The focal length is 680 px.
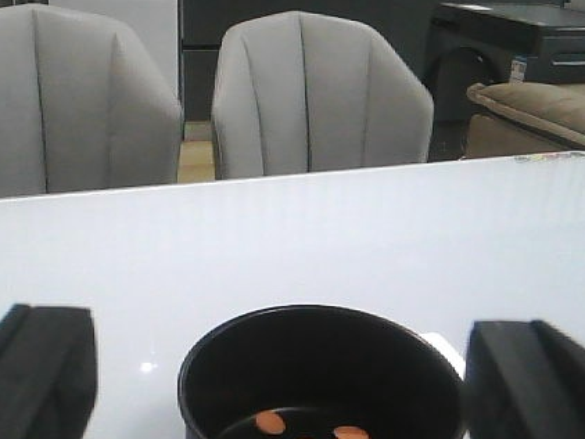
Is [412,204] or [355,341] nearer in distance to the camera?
[355,341]

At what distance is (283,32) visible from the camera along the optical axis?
1393 millimetres

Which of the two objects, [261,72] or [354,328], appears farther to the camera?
[261,72]

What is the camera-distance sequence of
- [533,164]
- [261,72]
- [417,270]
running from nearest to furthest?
[417,270] → [533,164] → [261,72]

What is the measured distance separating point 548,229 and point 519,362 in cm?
80.4

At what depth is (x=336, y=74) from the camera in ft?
4.63

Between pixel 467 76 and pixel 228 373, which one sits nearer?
pixel 228 373

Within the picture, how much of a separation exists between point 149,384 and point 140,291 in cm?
14.9

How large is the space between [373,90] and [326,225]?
662mm

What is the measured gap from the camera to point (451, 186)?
38.19 inches

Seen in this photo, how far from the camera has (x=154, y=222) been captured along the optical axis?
0.80 m

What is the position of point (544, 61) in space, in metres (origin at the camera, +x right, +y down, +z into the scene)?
(0.730, -0.459, 1.980)

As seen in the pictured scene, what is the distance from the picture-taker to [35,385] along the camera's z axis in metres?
0.08

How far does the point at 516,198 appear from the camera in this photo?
0.94 m

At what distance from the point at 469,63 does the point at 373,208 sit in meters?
1.49

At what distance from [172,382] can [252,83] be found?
0.90 m

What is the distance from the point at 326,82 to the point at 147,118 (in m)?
0.39

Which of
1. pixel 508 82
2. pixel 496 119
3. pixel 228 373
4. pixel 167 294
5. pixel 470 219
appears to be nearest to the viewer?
pixel 228 373

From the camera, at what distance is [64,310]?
0.10m

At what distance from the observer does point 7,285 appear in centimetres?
65.4

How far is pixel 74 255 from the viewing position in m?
0.72

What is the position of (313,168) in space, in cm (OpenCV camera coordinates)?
(4.6, -11.0, 144.9)

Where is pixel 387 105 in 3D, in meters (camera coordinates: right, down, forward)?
(0.196, -0.235, 1.403)
